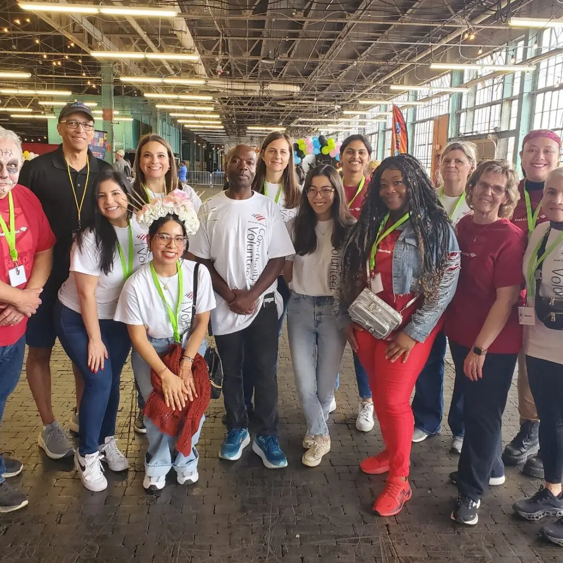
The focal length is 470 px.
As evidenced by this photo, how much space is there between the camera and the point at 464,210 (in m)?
3.20

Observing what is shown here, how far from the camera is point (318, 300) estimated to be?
277cm

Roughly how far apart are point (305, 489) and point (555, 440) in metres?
1.33

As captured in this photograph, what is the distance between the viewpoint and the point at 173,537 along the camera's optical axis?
2.26 metres

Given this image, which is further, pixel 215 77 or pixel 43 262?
pixel 215 77

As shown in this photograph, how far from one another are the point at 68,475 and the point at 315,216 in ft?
6.88

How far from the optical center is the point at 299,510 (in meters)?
2.48

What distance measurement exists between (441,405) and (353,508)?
1.10m

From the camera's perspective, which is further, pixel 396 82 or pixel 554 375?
pixel 396 82

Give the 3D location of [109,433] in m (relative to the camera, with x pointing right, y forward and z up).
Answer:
(-1.03, 2.84, -0.91)

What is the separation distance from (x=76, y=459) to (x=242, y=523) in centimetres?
104

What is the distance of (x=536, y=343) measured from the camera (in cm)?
233

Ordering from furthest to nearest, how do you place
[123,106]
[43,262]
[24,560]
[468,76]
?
[123,106] → [468,76] → [43,262] → [24,560]

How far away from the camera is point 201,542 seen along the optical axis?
87.9 inches

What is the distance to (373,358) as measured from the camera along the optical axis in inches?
102

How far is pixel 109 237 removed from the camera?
2.44 m

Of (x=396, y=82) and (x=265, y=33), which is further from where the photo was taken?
(x=396, y=82)

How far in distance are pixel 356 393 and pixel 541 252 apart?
6.83 ft

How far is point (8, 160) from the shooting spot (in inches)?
86.7

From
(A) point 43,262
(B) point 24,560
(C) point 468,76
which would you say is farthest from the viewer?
(C) point 468,76

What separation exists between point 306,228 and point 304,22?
37.3 ft

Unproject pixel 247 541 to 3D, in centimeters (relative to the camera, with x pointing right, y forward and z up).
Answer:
(-16, 225, -124)

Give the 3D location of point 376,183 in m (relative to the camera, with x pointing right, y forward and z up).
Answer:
(0.51, 2.55, 0.53)
